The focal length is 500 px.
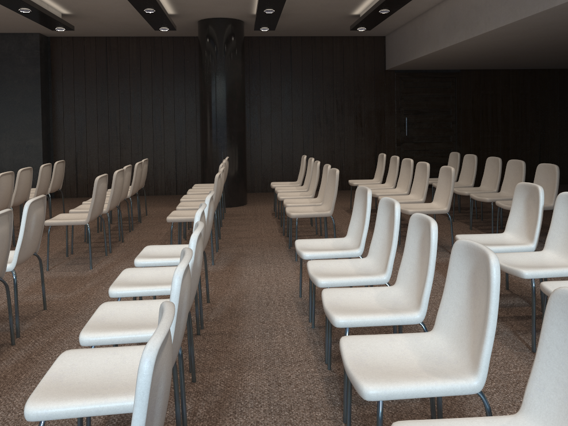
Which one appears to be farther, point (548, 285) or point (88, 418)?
point (548, 285)

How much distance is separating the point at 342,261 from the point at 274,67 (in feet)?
23.7

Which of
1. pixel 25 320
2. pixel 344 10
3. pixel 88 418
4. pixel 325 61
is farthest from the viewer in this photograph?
pixel 325 61

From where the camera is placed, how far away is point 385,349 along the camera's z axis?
2.15 meters

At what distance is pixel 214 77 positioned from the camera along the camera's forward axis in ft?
26.6

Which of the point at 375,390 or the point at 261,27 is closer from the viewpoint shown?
the point at 375,390

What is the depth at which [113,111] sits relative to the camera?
9725 mm

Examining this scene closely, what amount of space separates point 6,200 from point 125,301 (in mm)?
3785

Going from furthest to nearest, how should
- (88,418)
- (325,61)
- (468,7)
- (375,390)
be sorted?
(325,61) → (468,7) → (88,418) → (375,390)

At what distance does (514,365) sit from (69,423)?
2.35m

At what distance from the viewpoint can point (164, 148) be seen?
994 centimetres

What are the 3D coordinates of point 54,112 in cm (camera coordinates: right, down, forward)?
(-448, -195, 963)

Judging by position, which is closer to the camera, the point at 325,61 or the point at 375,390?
the point at 375,390

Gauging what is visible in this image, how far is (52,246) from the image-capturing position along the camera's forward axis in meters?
5.98

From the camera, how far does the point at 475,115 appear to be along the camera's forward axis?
409 inches

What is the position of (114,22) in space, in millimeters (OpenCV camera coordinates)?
(-2893, -3211, 8178)

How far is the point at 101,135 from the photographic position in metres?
9.79

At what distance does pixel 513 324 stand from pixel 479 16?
4.12 metres

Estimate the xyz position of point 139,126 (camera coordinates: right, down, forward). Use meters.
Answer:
(-2.85, -1.70, 9.82)

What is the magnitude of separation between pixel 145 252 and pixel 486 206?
622 centimetres

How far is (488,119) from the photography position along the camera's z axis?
1041cm

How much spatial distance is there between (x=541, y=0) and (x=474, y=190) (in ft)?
8.84

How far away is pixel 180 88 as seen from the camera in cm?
976
